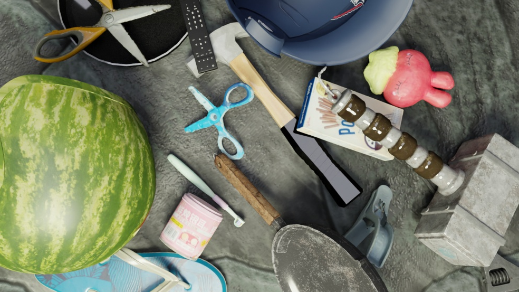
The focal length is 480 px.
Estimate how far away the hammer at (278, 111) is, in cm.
73.8
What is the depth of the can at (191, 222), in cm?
70.7
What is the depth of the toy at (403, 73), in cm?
73.2
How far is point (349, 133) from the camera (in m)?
0.70
